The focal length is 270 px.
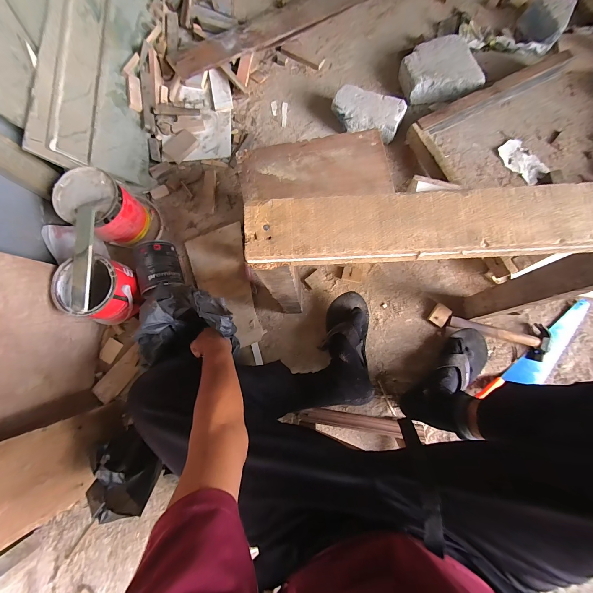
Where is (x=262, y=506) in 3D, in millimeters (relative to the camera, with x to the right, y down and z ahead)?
(-52, 321, 407)

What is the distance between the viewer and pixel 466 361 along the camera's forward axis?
2.129 ft

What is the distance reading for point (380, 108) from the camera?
769 mm

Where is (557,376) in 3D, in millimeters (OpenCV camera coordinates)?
(702, 214, 715)

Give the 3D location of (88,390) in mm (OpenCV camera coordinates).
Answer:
(-559, 252, 715)

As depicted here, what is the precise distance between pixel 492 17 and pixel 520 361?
1116 mm

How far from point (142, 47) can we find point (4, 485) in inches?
45.68

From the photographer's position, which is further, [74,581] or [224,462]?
[74,581]

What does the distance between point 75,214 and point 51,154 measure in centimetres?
16.8

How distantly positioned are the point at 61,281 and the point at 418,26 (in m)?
1.323

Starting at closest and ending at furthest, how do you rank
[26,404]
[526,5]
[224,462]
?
1. [224,462]
2. [26,404]
3. [526,5]

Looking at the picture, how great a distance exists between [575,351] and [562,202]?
2.414 ft

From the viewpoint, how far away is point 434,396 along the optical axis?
0.608m

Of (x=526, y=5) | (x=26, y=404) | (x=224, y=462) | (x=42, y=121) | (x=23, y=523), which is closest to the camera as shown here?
(x=224, y=462)

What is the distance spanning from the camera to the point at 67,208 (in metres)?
0.652

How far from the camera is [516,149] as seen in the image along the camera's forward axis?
2.600 ft

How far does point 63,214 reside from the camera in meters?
0.649

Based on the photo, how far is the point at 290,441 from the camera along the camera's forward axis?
0.472 meters

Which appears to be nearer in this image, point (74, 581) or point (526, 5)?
point (74, 581)

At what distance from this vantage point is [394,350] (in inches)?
28.15

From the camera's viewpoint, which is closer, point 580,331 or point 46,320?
point 46,320

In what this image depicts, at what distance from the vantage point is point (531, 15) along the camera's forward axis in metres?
0.836

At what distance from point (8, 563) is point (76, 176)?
93.1 cm
